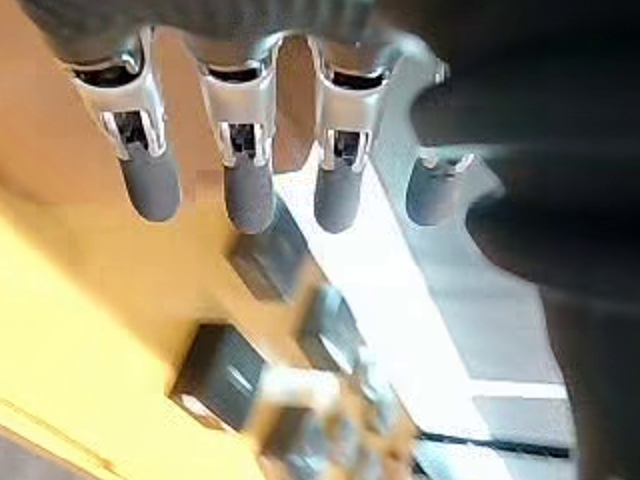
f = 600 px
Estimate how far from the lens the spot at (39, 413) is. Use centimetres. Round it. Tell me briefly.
About 50 centimeters from the camera.
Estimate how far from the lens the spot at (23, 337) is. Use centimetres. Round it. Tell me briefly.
About 50 centimeters from the camera.
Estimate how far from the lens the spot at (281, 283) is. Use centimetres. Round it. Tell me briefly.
About 74 centimeters from the camera.
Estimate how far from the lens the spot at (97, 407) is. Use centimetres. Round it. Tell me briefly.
About 56 centimeters from the camera.
